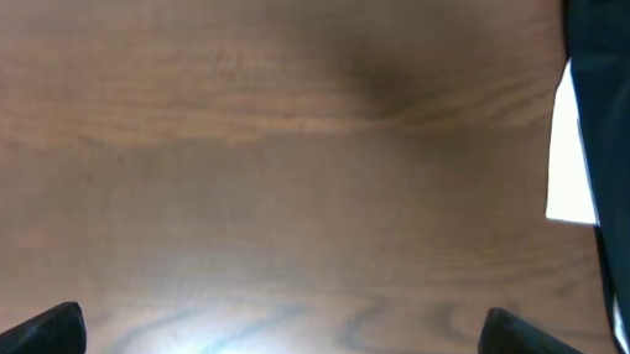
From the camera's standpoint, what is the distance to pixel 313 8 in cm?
46.4

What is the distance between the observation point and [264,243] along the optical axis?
1.356 ft

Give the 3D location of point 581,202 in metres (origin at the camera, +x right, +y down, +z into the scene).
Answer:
(0.274, 0.027, 0.435)

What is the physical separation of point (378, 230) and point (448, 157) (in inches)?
4.29

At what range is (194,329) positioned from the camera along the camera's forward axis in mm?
393

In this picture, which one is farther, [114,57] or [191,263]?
[114,57]

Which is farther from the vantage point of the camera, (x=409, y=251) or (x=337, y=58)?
(x=337, y=58)

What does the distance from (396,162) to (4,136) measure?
434 millimetres

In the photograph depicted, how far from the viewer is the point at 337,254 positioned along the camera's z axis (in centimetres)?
41.5

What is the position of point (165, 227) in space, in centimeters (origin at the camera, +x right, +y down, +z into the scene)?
(-15.8, 5.3, 41.1)

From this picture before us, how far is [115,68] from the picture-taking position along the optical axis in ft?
1.444

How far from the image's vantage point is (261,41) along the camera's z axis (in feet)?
1.489

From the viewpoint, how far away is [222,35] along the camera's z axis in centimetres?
45.3

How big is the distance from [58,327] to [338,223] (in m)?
0.350

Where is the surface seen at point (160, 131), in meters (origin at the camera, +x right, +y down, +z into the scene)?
(-0.170, -0.049, 0.430)

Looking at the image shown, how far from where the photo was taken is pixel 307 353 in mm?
395

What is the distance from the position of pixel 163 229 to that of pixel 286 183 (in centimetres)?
13.8

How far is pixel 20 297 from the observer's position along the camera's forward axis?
1.278 feet

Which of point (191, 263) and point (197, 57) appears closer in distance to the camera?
point (191, 263)

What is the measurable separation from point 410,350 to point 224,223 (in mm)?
227

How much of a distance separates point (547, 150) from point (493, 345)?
41.3 centimetres
